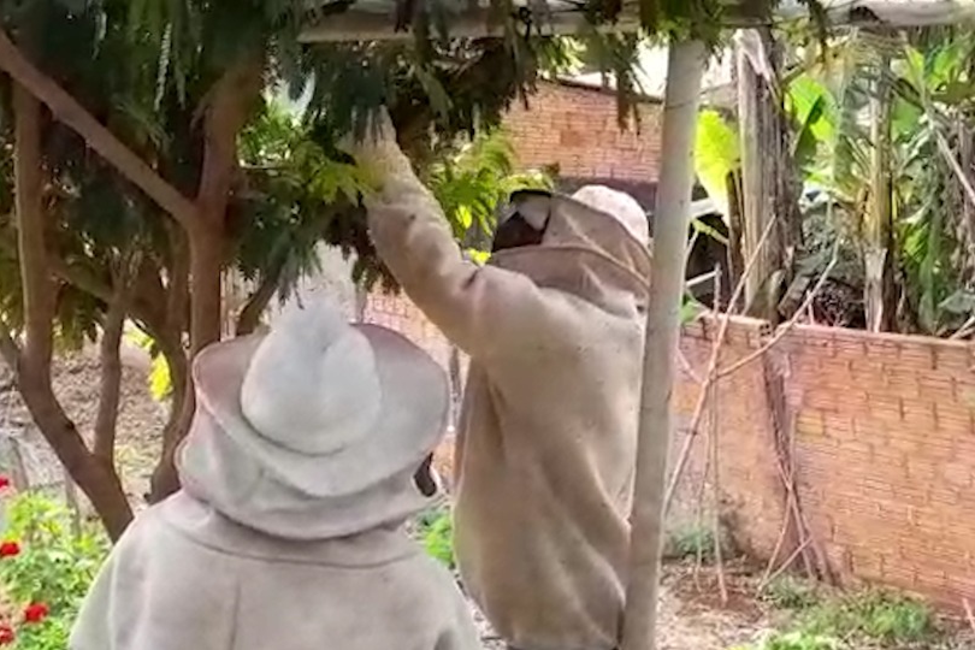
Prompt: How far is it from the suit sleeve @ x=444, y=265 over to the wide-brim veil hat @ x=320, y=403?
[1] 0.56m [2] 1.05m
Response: 1

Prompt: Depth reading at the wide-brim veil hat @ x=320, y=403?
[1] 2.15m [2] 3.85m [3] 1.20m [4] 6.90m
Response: 2

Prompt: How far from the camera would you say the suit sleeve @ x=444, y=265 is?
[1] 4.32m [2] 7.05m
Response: 1

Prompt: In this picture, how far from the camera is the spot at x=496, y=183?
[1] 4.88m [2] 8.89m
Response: 1

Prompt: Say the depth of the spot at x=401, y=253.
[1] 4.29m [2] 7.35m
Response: 1

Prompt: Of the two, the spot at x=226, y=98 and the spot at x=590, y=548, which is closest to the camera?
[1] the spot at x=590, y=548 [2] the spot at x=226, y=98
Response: 2

